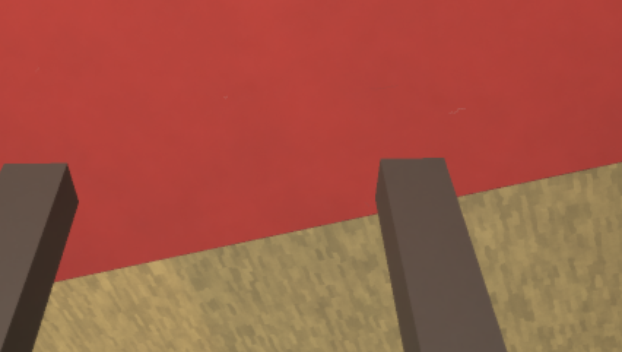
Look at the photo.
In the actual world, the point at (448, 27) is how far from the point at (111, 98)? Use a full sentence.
Going straight from the point at (448, 27) to the point at (111, 98) covers 16.7 cm.
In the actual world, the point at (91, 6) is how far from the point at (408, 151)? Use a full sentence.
Going straight from the point at (91, 6) to the point at (408, 151) covers 16.7 cm.
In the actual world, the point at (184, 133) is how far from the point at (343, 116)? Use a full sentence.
Going straight from the point at (184, 133) to the point at (343, 116) covers 8.2 cm.
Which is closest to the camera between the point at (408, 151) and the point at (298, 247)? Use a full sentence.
Comparing the point at (408, 151) with the point at (298, 247), the nearer to the camera is the point at (408, 151).
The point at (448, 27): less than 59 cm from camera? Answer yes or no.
Yes
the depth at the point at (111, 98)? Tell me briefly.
The point at (111, 98) is at a depth of 31.0 cm.
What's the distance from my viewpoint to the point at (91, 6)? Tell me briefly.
The point at (91, 6) sits 28.4 cm from the camera.
